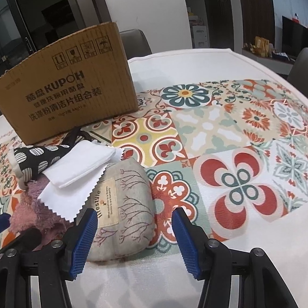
- the grey fabric pouch seen at (x=126, y=211) or the folded white cloth seen at (x=78, y=171) farther away: The folded white cloth.
- depth to the spot at pixel (x=88, y=155): 179 millimetres.
- Euclidean the spot at pixel (x=171, y=264)–the grey fabric pouch seen at (x=126, y=211): 61 millimetres.
- Distance (the spot at pixel (x=47, y=107), the folded white cloth seen at (x=78, y=171)): 147 millimetres.
- the spot at pixel (x=69, y=192) depth from viewpoint: 139 millimetres.
- measured depth of the spot at pixel (x=171, y=264): 117 millimetres.
